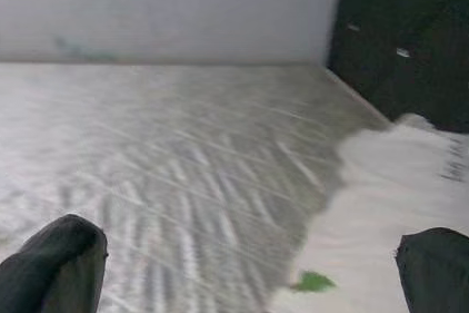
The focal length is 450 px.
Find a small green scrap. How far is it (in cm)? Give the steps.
Pixel: (312, 282)
Endpoints: (296, 281), (332, 281)
Size in the image = 332 - 296 = 36 px
Real size ≈ 4.1 cm
Distance from the camera = focal length · real size / size in the image = 450 · 4.1 / 36 = 51.2 cm
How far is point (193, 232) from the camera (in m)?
0.732
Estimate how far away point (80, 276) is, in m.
0.084
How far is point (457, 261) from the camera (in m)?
0.082
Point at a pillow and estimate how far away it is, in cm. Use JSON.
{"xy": [419, 294], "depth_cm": 9.7}
